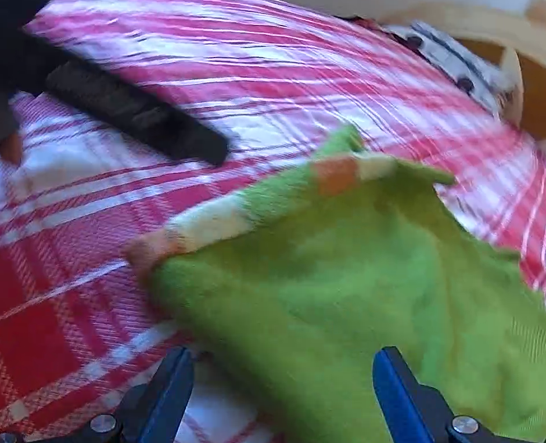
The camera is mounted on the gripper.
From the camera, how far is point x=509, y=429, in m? 0.144
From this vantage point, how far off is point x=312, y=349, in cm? 13.7
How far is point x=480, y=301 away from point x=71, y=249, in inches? 10.3
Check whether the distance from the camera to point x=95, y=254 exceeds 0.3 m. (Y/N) N.
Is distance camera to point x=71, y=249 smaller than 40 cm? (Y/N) Y.
